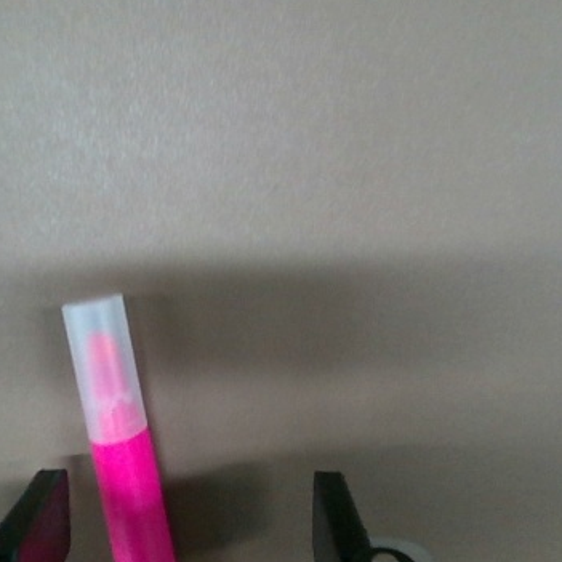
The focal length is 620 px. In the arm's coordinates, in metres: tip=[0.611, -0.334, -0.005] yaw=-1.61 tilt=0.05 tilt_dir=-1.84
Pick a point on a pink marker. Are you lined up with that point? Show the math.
Pink marker: at (125, 517)
Where the gripper would land: (190, 498)
Offset right in the picture ≈ -0.016 m
Offset up in the picture ≈ 0.001 m
Picture right, in the arm's axes = (cos(yaw), sin(yaw)) = (cos(-1.61), sin(-1.61)) = (-0.039, -0.999)
Picture up, in the arm's axes = (-sin(yaw), cos(yaw)) = (0.999, -0.039)
Move = offset right × picture right + offset up × picture up = -0.016 × (-0.039, -0.999) + 0.001 × (0.999, -0.039) = (0.002, 0.016) m
New position = tip + move = (0.611, -0.334) + (0.002, 0.016) = (0.613, -0.318) m
Length of the move = √(0.002² + 0.016²) = 0.016 m
Lined up (within 0.02 m)? 0.016 < 0.02, so yes
